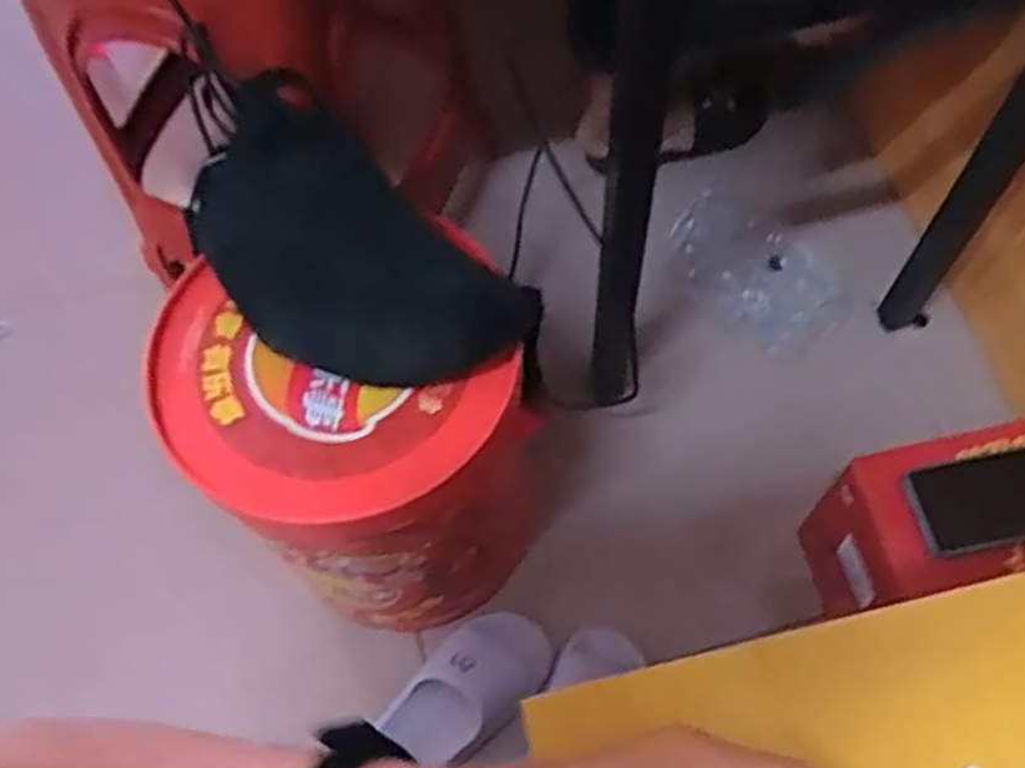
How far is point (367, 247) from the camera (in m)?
0.538
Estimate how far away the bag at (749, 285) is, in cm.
104.8
